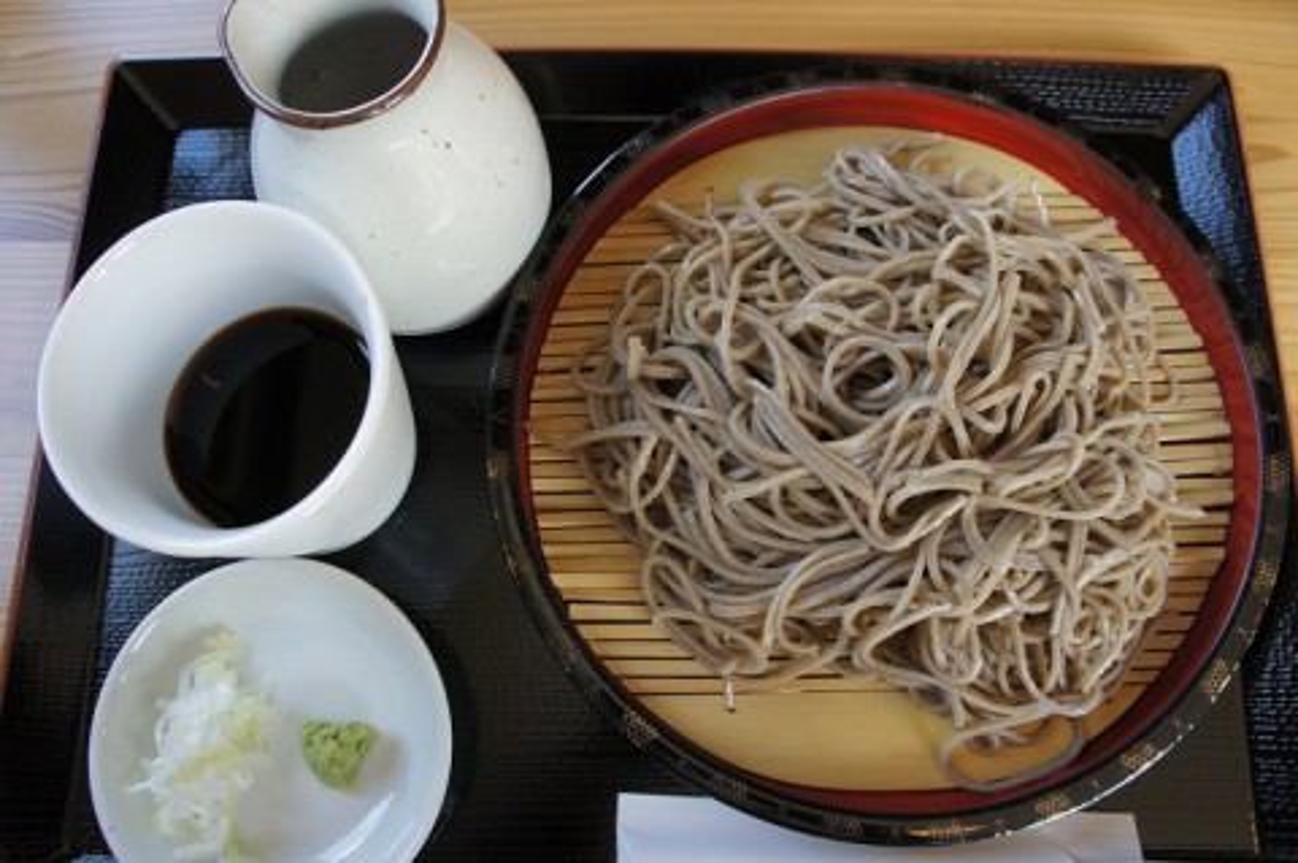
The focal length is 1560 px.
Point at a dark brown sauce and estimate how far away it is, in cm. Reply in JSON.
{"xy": [266, 412], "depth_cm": 46.5}
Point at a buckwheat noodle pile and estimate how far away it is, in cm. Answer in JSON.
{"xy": [891, 445], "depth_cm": 44.2}
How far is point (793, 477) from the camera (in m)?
0.44
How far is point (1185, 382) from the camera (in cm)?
47.1
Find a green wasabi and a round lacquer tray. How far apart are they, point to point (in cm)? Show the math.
Green wasabi: at (336, 750), depth ≈ 42.7 cm
Round lacquer tray: at (828, 715), depth ≈ 44.0 cm
Offset in the image plane ≈ 13.7 cm
Depth offset = 44.0 - 42.7 = 1.3 cm
Total distance = sqrt(offset in the image plane^2 + depth offset^2) = sqrt(13.7^2 + 1.3^2) = 13.8 cm
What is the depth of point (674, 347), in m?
0.47
